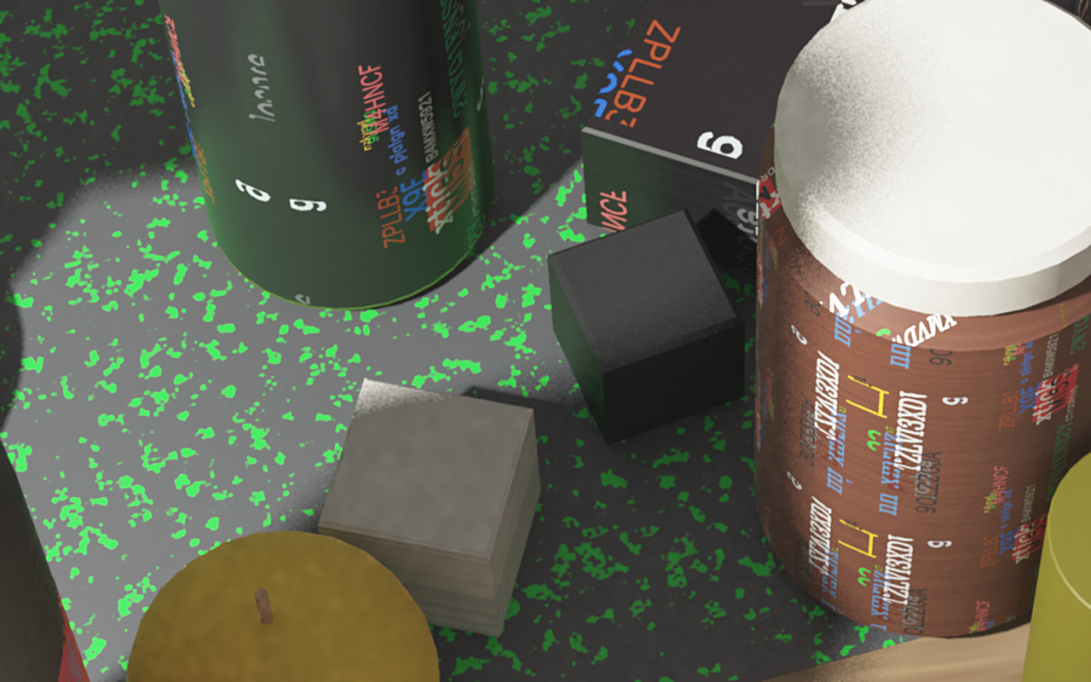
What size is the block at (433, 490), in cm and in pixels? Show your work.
True span ≈ 4.2 cm
Edges: (406, 588), (460, 396)
Span in pixels = sqrt((460 - 406)^2 + (588 - 396)^2) = 199 px
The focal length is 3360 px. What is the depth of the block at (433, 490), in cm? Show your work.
Depth = focal length * true span / span in pixels = 3360 * 4.2 / 199 = 70.9 cm
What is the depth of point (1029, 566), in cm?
68.3
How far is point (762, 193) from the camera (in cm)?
62.5
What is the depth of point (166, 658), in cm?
65.2
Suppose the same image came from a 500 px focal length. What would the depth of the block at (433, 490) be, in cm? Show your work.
Depth = focal length * true span / span in pixels = 500 * 4.2 / 199 = 10.6 cm
